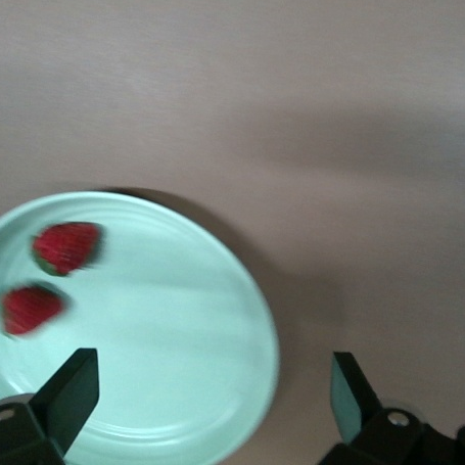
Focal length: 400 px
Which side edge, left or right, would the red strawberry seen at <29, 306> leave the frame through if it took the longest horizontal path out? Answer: right
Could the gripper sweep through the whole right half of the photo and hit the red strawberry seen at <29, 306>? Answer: no
